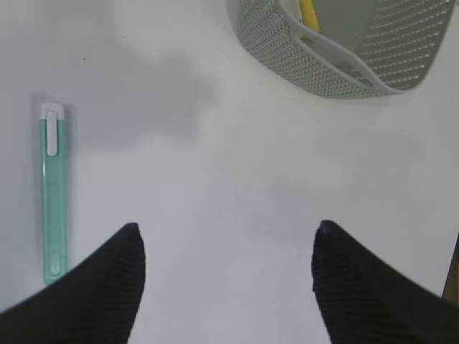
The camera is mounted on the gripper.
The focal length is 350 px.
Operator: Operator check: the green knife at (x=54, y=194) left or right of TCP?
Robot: left
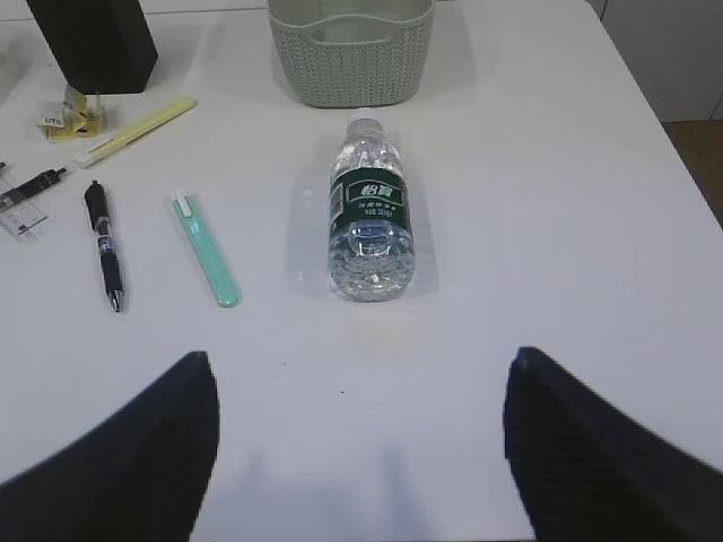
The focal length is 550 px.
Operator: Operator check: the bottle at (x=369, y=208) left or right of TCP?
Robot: right
